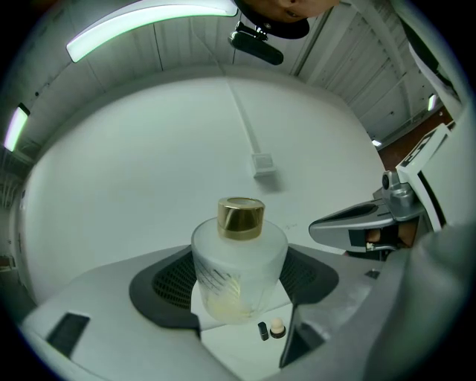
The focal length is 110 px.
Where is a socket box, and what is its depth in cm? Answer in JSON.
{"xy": [264, 164], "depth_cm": 41.6}
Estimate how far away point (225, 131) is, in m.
0.490
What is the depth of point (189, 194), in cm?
38.5
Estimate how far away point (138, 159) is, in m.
0.385
